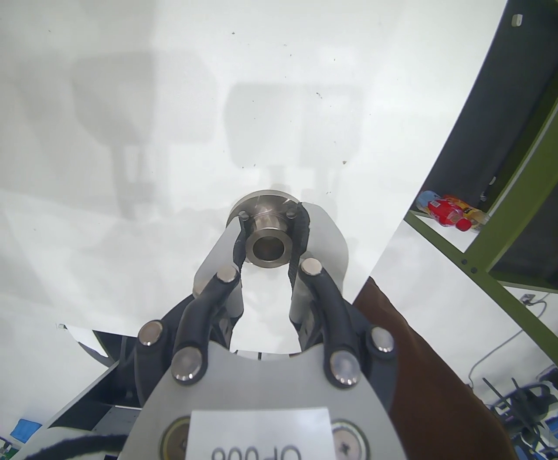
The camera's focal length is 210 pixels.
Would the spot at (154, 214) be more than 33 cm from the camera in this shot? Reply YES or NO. NO
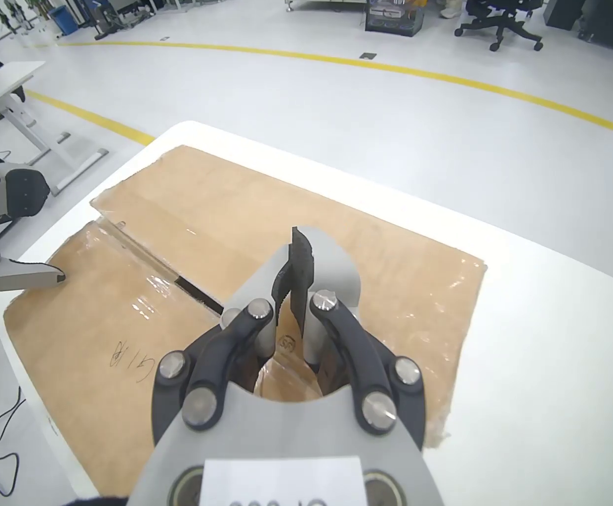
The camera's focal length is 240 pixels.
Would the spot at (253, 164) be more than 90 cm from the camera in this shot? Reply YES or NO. NO
